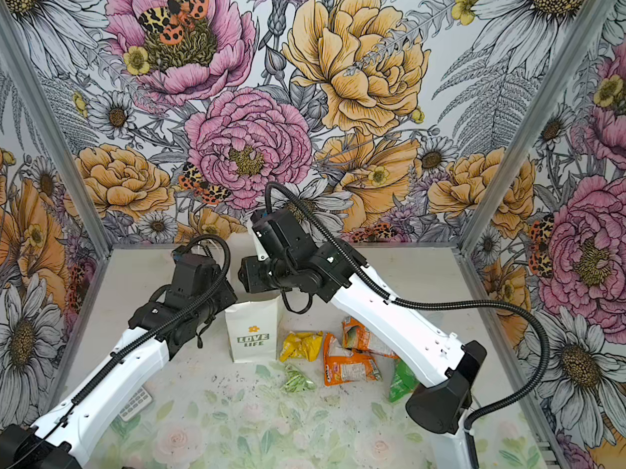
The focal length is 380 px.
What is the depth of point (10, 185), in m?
0.826
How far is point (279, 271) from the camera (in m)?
0.614
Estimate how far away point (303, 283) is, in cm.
54.3
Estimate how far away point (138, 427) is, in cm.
86.9
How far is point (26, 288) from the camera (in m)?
0.880
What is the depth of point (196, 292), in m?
0.583
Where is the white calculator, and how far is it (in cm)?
(142, 398), 89.6 cm
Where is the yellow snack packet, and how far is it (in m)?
(308, 345), 0.907 m
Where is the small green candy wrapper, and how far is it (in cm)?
(296, 382), 89.6 cm
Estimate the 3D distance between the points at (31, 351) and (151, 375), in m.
0.541
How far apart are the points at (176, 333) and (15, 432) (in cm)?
22.0
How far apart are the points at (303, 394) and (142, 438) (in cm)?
38.1
